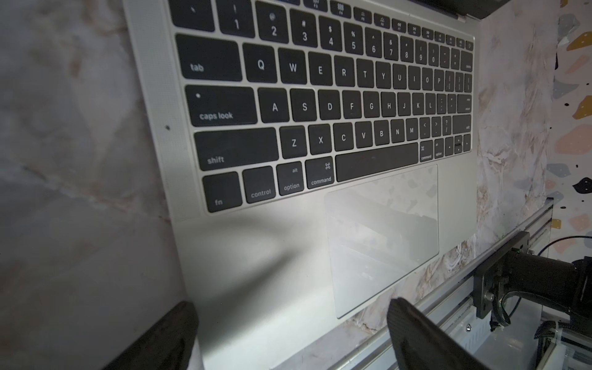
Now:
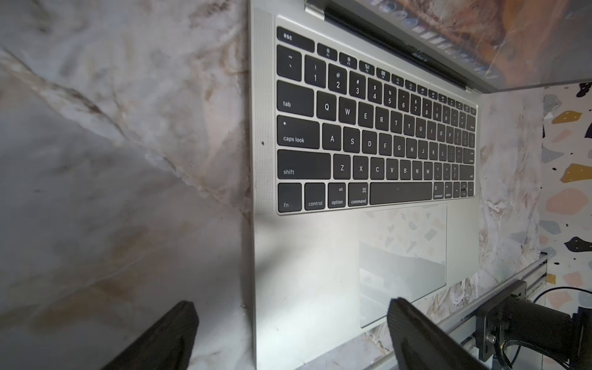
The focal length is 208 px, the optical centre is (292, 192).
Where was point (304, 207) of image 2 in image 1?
[246, 200]
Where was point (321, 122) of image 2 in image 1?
[255, 87]
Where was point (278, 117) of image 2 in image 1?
[187, 87]
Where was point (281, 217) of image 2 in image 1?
[215, 218]
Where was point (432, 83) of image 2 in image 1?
[412, 13]
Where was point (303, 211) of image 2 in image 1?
[245, 205]
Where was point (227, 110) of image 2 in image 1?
[109, 90]
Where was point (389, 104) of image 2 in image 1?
[353, 50]
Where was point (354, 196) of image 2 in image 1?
[315, 175]
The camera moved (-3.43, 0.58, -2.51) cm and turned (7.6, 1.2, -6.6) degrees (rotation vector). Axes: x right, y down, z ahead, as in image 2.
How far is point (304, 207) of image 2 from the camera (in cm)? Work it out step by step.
In image 1: (246, 200)
Lens distortion: small
Without the rotation = (246, 200) rotated by (-7.6, -1.2, 6.6) degrees = (239, 222)
Shift in x = 239 − 304 = -65 px
Pixels from centre = 239 − 292 = -53 px
Depth = (focal length × move right − pixels from centre × move ahead) / shift = (208 × (-3.43) − (-53) × (-2.51)) / (-65) = (-713.44 − 133.03) / (-65) = -846.47 / (-65) = 13.0 cm
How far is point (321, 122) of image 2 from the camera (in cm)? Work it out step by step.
In image 1: (255, 87)
Lens distortion: small, but non-square pixels can throw off triangulation
Depth ≈ 13.6 cm
